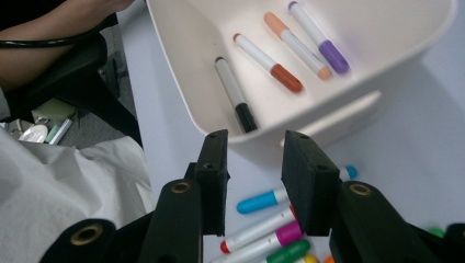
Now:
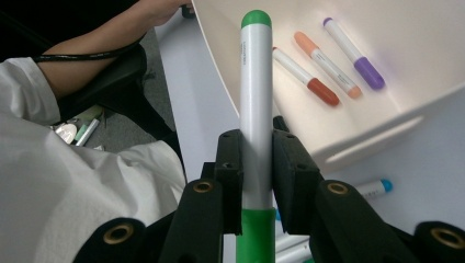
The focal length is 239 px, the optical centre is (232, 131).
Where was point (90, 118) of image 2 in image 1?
[62, 118]
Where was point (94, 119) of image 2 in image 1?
[67, 120]
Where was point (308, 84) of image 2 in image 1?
[271, 71]
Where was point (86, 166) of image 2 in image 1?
[37, 161]
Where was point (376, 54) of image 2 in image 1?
[340, 36]
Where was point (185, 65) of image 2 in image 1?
[148, 53]
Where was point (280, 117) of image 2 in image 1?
[244, 105]
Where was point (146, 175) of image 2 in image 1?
[108, 171]
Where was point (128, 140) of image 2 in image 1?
[104, 140]
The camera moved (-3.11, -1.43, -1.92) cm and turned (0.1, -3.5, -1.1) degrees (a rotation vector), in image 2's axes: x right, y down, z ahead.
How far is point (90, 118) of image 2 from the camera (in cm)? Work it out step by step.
Same point in image 1: (62, 118)
Lens distortion: small
With the camera's turn undone = (62, 118) rotated by (-0.1, 3.5, 1.1) degrees = (83, 116)
Shift in x = 83 - 90 = -7 px, too small to triangulate
Depth by eye: about 150.1 cm
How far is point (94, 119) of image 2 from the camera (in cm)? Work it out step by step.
Same point in image 1: (67, 120)
Lens distortion: small
With the camera's turn undone = (67, 120) rotated by (-0.1, 3.5, 1.1) degrees = (88, 118)
Shift in x = 88 - 94 = -6 px, too small to triangulate
Depth by eye: about 150.2 cm
